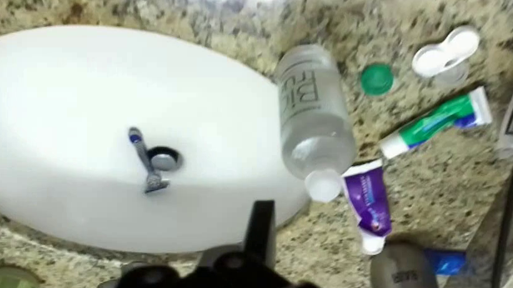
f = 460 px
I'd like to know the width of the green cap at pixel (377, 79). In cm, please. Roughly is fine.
3 cm.
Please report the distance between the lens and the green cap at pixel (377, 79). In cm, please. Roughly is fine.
44 cm.
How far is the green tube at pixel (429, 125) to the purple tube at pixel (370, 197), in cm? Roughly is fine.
11 cm.
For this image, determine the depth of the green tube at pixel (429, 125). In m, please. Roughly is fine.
0.47 m.
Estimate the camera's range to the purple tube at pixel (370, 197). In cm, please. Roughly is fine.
52 cm.
